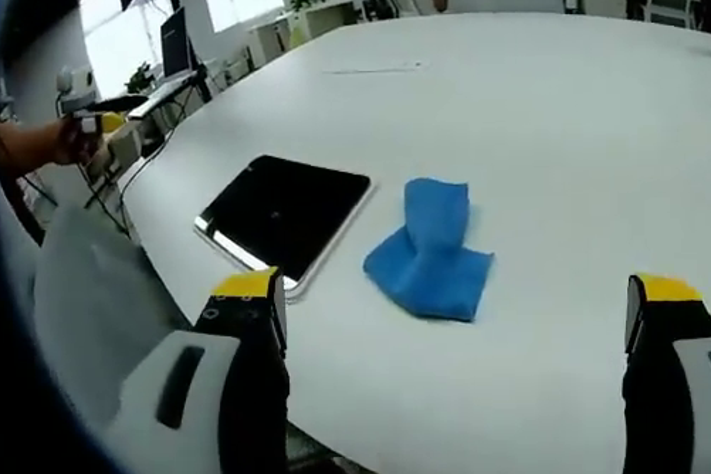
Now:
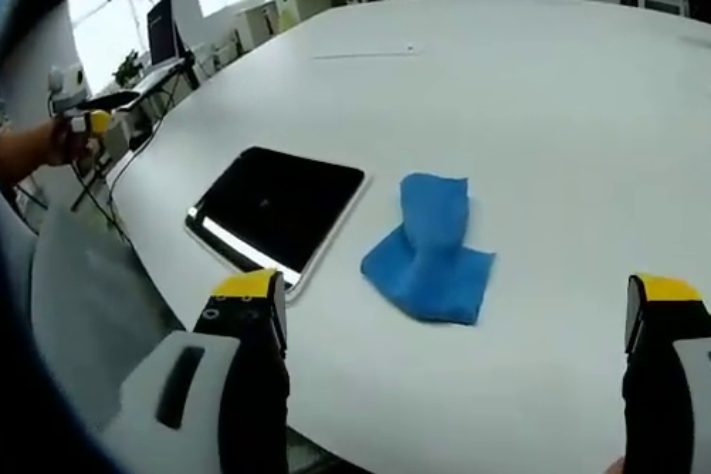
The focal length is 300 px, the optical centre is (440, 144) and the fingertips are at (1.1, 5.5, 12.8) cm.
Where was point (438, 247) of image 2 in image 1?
[439, 245]
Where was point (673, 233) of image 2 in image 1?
[674, 235]
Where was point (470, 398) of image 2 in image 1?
[467, 394]
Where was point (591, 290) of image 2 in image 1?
[590, 290]
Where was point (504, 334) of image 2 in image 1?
[504, 332]
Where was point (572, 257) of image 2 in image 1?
[571, 259]
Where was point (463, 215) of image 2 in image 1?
[463, 216]
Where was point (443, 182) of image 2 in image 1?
[444, 186]
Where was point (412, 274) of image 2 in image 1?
[413, 271]
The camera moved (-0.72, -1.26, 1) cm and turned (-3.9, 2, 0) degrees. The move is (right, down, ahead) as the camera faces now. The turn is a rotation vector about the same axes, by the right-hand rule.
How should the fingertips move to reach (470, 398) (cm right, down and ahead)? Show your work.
In image 1: (467, 394)
Lens distortion: too large to triangulate
Estimated depth ≈ 13.4 cm
Right of the camera ≈ 1.8 cm
Down from the camera ≈ 15.6 cm
From the fingertips = (right, down, depth) - fingertips = (1.8, 15.6, 13.4) - (1.1, 5.5, 12.8) = (0.7, 10.1, 0.6) cm
Between the fingers? no
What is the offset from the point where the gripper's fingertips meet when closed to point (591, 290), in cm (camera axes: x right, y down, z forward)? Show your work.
In image 1: (590, 290)
Lens distortion: significant, but it mostly cancels in the depth
Without the rotation = (590, 290) rotated by (3.9, -2, 0) degrees = (573, 263)
Shift in y = 263 - 290 = -27 px
Pixels from centre = 263 - 144 = 119 px
Depth = (focal length × move down - pixels from centre × move ahead) / shift = (300 × (-1.26) - 119 × 1) / (-27) = (-378 - 119) / (-27) = -497 / (-27) = 18.4 cm
Right of the camera ≈ 11.2 cm
Down from the camera ≈ 10.9 cm
From the fingertips = (right, down, depth) - fingertips = (11.2, 10.9, 18.4) - (1.1, 5.5, 12.8) = (10.1, 5.4, 5.6) cm
Between the fingers? no
